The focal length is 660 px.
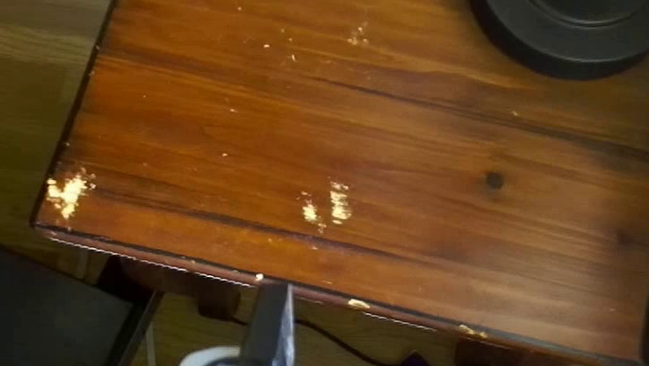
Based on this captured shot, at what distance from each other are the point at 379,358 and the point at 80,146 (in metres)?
0.568

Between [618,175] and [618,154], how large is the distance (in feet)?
0.050

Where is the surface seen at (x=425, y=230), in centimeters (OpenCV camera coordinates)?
(6.4, 3.0, 41.4)

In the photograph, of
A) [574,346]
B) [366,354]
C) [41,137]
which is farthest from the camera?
[41,137]

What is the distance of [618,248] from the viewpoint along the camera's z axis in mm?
409

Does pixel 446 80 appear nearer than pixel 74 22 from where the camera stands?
Yes

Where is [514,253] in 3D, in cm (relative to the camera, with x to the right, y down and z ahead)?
(12.0, 4.4, 40.8)

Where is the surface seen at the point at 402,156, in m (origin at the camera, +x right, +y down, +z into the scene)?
(0.051, -0.017, 0.432)

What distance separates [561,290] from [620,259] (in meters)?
0.044

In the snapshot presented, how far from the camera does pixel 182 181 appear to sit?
1.406ft

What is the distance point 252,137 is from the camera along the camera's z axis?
0.438m

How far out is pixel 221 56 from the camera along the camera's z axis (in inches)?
18.03

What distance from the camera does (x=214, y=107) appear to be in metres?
0.446

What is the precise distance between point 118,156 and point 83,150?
0.078ft

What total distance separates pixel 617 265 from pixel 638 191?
2.11 inches

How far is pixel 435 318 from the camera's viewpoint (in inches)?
15.50

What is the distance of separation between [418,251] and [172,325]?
1.787ft

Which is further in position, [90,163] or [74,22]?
[74,22]

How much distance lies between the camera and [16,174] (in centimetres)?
102.6

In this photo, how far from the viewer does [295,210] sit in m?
0.419

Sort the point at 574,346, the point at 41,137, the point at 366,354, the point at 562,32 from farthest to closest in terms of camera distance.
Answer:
the point at 41,137, the point at 366,354, the point at 562,32, the point at 574,346

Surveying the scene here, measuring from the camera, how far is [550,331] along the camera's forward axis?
39.0 cm

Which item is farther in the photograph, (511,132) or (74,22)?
(74,22)
